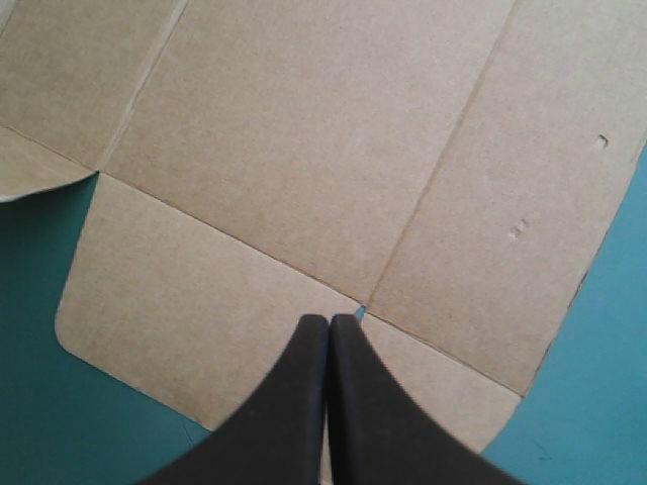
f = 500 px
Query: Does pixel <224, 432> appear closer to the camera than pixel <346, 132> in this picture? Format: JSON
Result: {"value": true}
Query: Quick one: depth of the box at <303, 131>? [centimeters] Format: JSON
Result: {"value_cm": 24.4}
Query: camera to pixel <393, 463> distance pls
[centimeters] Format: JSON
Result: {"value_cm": 6.4}
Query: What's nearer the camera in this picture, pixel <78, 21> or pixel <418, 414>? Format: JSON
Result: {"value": "pixel <418, 414>"}
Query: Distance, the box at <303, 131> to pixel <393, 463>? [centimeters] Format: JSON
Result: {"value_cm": 19.6}
